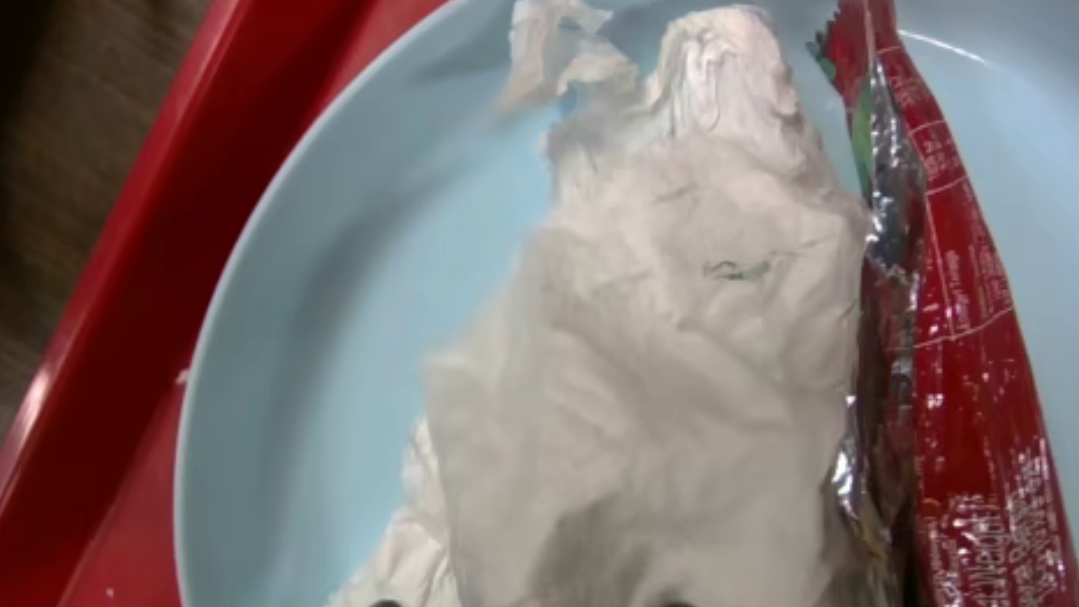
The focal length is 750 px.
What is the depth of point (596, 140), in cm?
11.3
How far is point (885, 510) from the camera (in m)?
0.103
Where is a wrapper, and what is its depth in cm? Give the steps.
Location: (943, 476)
Endpoints: (851, 400), (1026, 357)
Size in the image = √((1026 - 851)² + (400 - 357)²) = 180 px
Real size ≈ 2.3 cm
Distance = focal length × real size / size in the image = 750 × 2.3 / 180 = 9.6 cm
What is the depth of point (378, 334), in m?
0.126
